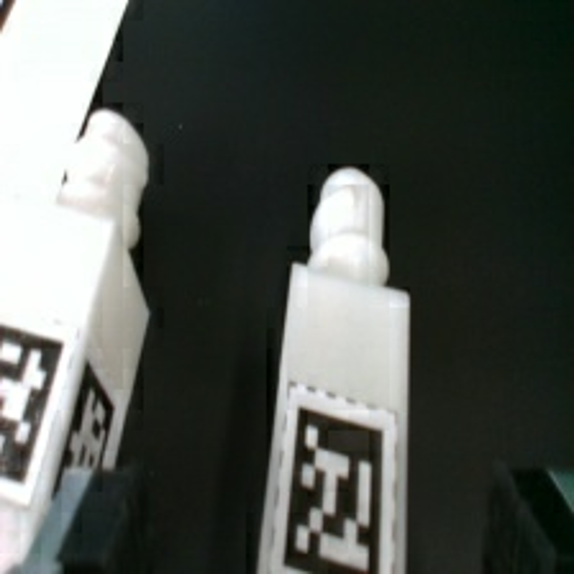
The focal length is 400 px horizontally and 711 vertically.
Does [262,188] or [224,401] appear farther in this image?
[262,188]

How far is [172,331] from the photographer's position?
0.436 feet

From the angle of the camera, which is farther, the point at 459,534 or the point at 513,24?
the point at 513,24

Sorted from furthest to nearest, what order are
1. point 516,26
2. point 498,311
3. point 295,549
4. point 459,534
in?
1. point 516,26
2. point 498,311
3. point 459,534
4. point 295,549

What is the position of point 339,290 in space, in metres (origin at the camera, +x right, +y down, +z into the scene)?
(0.012, 0.001, 0.102)

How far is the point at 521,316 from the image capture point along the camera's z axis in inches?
5.33

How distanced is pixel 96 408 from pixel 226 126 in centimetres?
7.9

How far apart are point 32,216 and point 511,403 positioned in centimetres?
14.3

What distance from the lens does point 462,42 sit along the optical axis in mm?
175

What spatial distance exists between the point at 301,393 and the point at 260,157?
0.075 metres

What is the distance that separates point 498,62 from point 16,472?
0.185 m

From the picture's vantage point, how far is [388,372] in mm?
96

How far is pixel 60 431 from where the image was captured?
0.305ft

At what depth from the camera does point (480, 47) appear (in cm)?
17.4

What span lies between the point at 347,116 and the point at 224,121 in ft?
0.160

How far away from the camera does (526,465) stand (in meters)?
0.120

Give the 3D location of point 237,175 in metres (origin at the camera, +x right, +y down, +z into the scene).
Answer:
(-0.020, -0.023, 0.152)

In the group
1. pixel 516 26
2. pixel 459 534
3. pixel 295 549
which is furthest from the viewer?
pixel 516 26

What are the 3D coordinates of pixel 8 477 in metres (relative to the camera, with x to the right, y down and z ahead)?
(-0.062, 0.024, 0.089)

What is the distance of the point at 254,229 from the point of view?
0.476ft

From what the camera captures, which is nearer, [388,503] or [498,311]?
[388,503]

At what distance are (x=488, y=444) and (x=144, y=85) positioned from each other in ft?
0.479

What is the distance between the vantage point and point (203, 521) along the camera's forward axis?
0.115 metres
